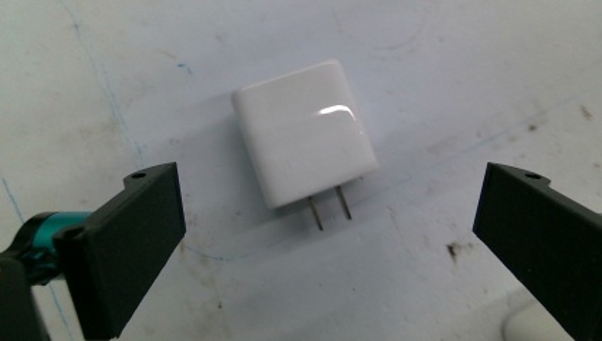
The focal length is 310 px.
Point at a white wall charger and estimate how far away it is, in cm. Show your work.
Position in the image: (305, 142)
Edge pixels: (255, 167), (363, 130)
Size in pixels = sqrt((363 - 255)**2 + (167 - 130)**2) = 114 px
True size ~ 4.5 cm
Distance = focal length * true size / size in pixels = 310 * 4.5 / 114 = 12.2 cm
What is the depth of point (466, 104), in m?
0.155
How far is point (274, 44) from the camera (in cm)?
14.8
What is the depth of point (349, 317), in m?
0.140
